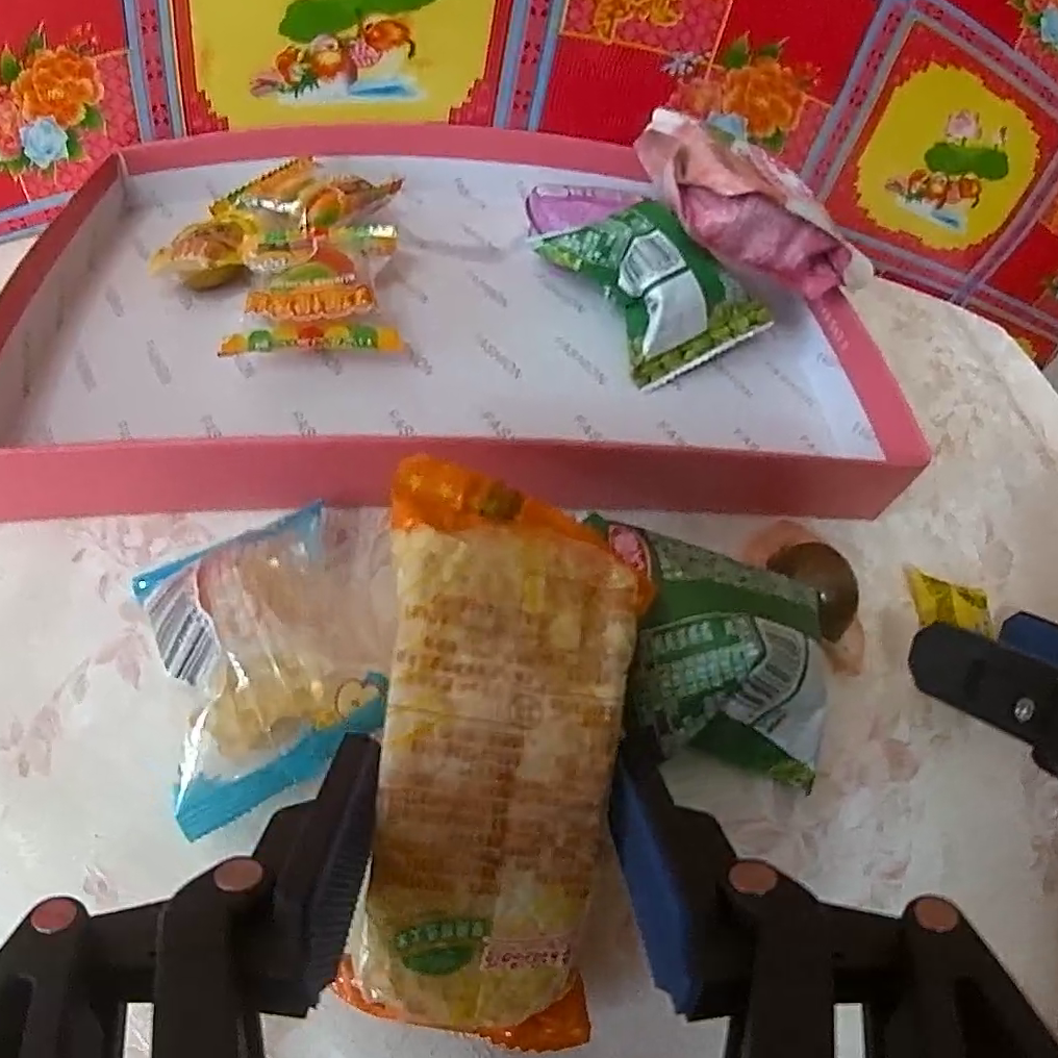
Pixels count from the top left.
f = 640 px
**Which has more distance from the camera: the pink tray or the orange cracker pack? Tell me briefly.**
Looks like the pink tray.

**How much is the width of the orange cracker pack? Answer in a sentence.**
I'd say 1.5 inches.

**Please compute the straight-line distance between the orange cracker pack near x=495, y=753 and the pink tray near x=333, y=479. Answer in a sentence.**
It comes to 2.9 inches.

